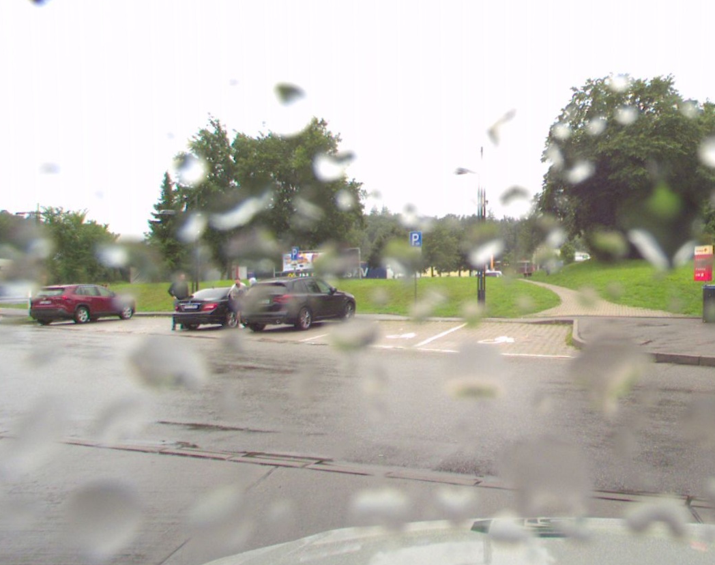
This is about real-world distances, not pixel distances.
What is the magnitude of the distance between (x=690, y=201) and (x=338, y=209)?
27304mm

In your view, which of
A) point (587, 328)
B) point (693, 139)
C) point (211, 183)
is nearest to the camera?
point (587, 328)

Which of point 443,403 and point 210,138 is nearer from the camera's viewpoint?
point 443,403

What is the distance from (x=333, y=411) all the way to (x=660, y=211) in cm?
3709

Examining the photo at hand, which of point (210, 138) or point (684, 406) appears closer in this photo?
point (684, 406)

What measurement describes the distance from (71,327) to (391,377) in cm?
2100

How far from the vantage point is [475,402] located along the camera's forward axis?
7.85m

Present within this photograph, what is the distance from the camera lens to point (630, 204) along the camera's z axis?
4655 cm

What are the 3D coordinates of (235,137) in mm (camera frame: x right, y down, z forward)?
(-9943, -12349, 60951)

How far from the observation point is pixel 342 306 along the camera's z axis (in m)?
23.4

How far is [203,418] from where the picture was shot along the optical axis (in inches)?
313

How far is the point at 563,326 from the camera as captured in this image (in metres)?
17.4

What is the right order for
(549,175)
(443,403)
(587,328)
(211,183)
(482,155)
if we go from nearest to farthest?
1. (443,403)
2. (587,328)
3. (482,155)
4. (549,175)
5. (211,183)

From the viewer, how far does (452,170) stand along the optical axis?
21906 millimetres

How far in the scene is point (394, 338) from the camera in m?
17.2

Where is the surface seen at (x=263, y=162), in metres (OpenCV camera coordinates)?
(-6.80, -9.25, 54.83)

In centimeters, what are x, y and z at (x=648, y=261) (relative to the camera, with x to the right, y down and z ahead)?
(1821, -129, 3877)

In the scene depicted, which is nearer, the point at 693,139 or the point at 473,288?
the point at 473,288

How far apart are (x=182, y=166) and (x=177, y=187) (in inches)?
114

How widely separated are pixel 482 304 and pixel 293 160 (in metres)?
31.7

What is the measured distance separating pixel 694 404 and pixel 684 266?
96.6 ft

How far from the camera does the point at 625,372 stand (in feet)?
30.5

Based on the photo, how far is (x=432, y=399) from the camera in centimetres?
811
